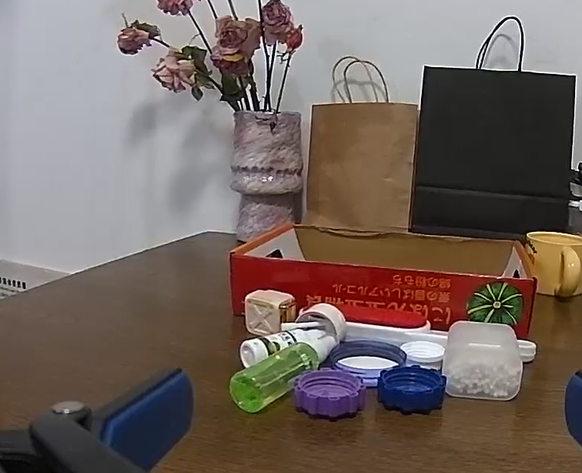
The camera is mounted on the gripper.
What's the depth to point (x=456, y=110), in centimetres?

approx. 87.1 centimetres

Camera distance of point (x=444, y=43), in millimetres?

approx. 959 millimetres

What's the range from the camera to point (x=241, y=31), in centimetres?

approx. 88.4 centimetres

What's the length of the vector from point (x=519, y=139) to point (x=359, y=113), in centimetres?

approx. 28.7 centimetres

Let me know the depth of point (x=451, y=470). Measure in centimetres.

approx. 33.3 centimetres

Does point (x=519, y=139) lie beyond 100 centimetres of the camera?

no

